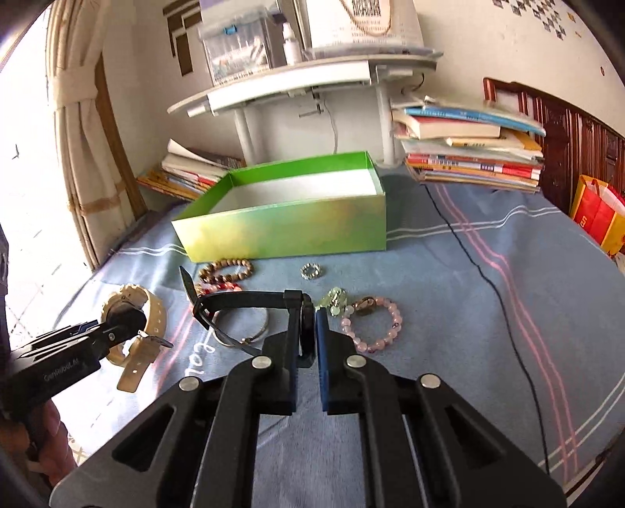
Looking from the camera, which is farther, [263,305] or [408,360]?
[408,360]

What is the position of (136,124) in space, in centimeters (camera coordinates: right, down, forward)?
(-49.3, -37.2, 48.2)

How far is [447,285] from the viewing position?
216mm

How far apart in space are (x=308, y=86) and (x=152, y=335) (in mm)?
355

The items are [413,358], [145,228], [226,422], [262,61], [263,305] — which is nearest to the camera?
[226,422]

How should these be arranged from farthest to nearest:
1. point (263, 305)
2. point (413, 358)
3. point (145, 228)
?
point (145, 228) > point (413, 358) > point (263, 305)

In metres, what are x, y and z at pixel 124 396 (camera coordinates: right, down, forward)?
(-0.190, 0.146, 0.159)

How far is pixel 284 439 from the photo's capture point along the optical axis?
13.1 centimetres

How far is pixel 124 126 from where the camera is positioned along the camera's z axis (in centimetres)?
43.4

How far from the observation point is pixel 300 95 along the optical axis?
520mm

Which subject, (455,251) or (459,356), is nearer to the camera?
(459,356)

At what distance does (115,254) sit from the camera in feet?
1.423

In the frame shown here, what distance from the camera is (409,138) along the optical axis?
1.220 feet

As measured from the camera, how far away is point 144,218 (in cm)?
52.2

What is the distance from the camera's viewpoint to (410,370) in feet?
0.517

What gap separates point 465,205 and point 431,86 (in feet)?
1.239

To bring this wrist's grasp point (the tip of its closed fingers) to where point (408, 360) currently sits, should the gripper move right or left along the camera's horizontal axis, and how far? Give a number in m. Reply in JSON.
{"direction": "right", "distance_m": 0.077}

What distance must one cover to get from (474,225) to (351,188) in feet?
0.734

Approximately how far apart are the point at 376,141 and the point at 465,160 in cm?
27.6

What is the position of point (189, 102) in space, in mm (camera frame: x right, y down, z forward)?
(-202, -255, 311)

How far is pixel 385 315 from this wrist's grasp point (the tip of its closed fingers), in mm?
104

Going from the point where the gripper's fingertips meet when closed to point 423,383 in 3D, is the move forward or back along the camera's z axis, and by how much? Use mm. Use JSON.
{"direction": "back", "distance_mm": 71}

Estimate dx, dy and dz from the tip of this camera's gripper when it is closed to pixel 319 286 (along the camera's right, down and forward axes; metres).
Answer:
(0.010, -0.003, 0.124)

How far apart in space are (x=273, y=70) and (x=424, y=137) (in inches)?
10.20

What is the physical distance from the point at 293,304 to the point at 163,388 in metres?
0.165

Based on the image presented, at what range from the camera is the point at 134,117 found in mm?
467

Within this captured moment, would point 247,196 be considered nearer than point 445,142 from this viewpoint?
No
